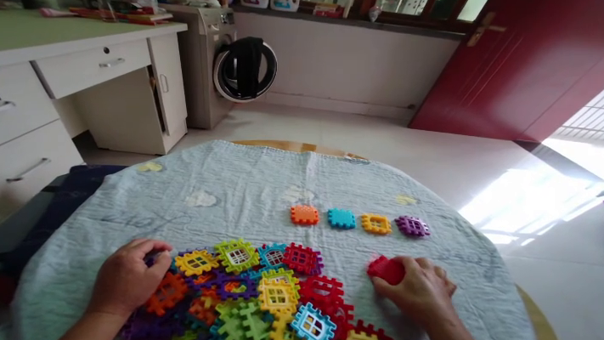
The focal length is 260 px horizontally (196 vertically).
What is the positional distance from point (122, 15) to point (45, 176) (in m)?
0.815

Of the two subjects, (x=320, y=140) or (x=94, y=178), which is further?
(x=320, y=140)

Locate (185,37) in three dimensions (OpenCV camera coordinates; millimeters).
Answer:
(-561, -850, 1182)

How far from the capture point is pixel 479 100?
2.156 metres

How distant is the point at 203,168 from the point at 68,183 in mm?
277

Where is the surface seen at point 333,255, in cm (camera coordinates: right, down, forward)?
(5.3, 19.6, 48.0)

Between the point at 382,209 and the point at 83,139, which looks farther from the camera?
the point at 83,139

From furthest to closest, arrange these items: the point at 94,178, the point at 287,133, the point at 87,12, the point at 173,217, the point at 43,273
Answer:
the point at 287,133, the point at 87,12, the point at 94,178, the point at 173,217, the point at 43,273

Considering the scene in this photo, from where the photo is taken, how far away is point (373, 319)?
40.0 cm

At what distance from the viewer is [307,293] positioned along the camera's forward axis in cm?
40.0

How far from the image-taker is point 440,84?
6.595 ft

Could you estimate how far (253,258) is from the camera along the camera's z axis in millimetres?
414

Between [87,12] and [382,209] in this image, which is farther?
[87,12]

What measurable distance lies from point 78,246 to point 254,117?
1674 millimetres

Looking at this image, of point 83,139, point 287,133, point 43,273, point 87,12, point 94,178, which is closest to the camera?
point 43,273

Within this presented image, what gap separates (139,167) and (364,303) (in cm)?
55.4

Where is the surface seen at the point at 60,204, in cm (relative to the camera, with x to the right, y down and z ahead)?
(-46.5, 8.7, 48.0)

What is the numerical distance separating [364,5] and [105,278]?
227.3cm

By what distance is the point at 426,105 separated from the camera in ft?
7.197

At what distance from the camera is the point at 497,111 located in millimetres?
2300

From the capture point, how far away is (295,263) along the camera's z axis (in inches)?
16.86

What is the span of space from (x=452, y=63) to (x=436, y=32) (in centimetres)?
30.1

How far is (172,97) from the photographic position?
3.961ft
